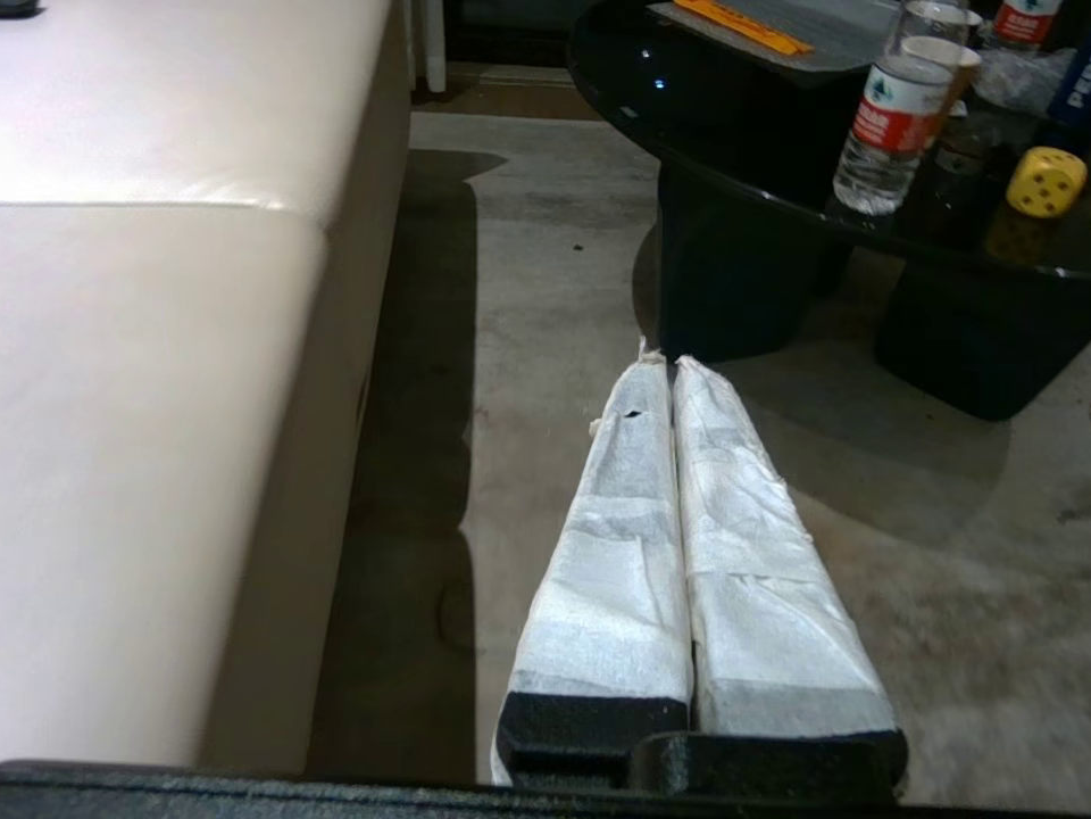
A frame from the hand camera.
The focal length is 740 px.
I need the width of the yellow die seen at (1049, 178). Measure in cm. 6.0cm
